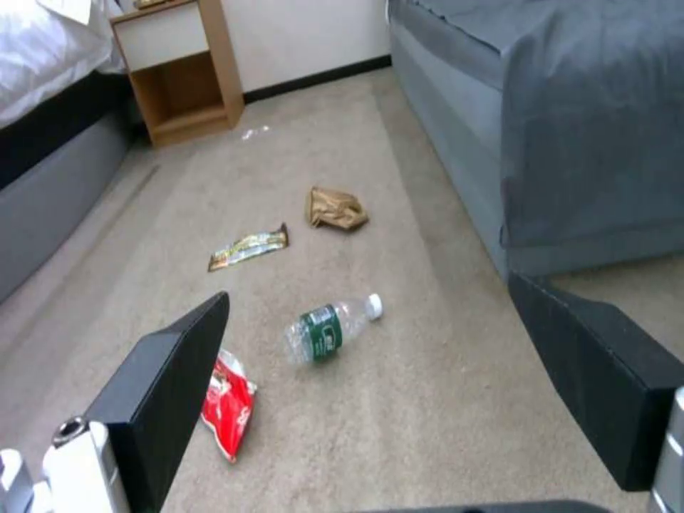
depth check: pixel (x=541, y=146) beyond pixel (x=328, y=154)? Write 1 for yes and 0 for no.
0

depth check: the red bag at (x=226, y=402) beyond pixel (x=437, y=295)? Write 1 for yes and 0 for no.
0

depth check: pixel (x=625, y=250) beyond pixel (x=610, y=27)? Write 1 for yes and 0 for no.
1

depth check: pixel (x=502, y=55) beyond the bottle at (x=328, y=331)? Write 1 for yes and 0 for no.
0

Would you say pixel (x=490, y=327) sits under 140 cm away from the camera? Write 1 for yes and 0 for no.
1

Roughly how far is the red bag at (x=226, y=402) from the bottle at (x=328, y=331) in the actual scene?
About 17.3 cm.

